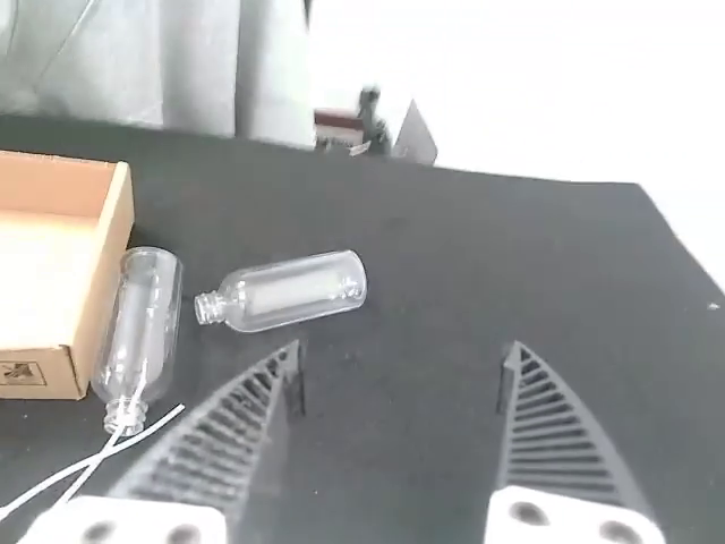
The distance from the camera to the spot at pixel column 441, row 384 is 33.4 centimetres.
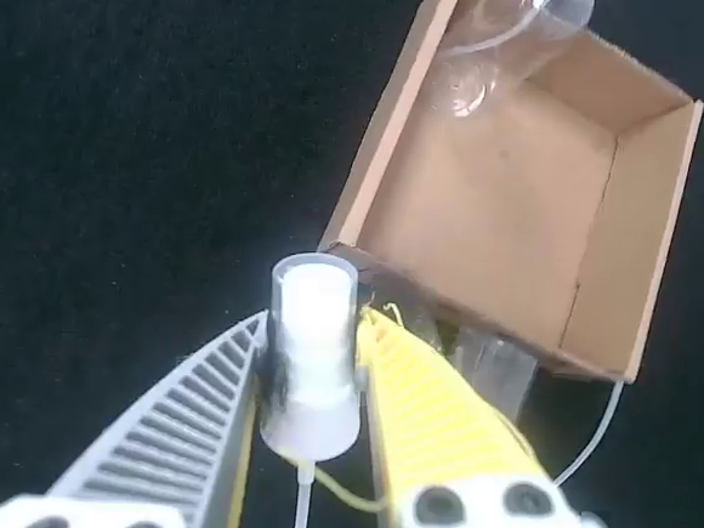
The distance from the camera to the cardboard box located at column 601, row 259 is 31.7 centimetres.
